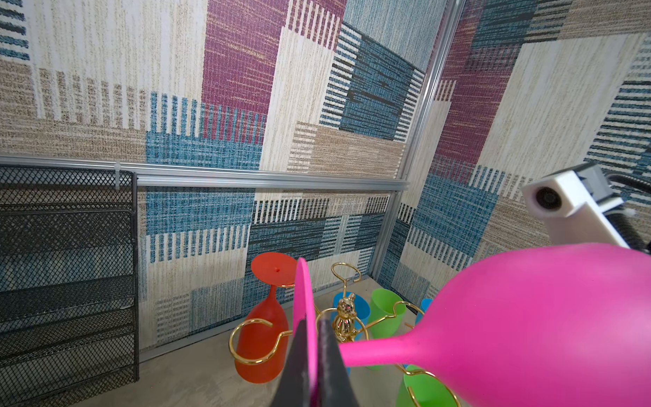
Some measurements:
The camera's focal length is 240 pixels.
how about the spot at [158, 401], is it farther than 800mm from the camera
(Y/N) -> N
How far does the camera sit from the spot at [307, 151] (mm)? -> It's 602mm away.
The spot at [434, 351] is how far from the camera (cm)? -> Around 10.5cm.
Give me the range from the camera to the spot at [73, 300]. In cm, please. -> 38.4cm from the camera.
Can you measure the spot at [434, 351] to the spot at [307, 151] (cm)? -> 53.9cm or so.
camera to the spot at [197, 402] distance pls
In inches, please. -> That's 17.3in.
